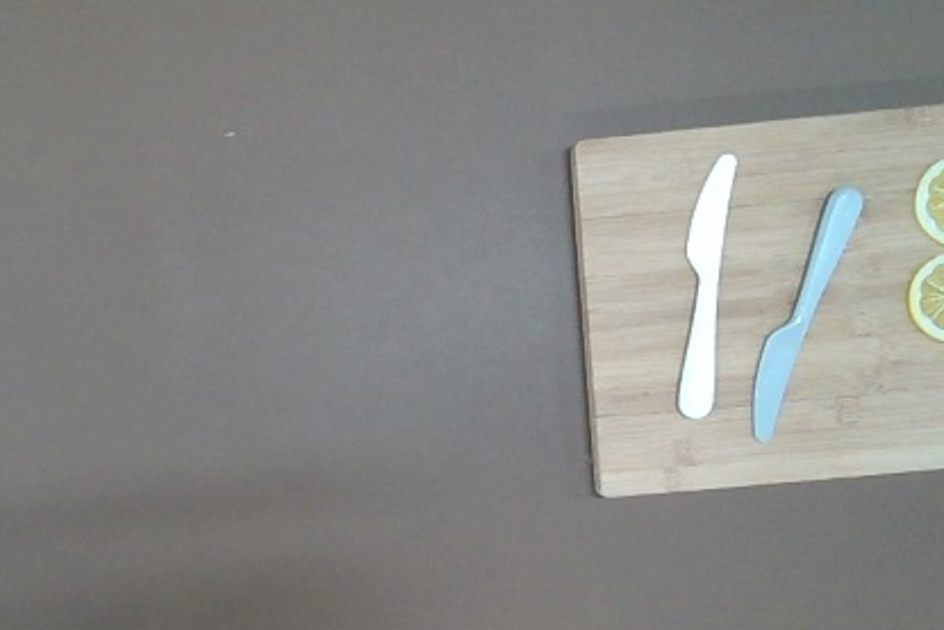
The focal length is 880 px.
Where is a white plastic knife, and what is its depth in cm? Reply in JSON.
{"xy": [708, 221], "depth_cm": 57.4}
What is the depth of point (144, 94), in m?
0.600
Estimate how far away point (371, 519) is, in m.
0.614
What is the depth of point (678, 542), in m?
0.606
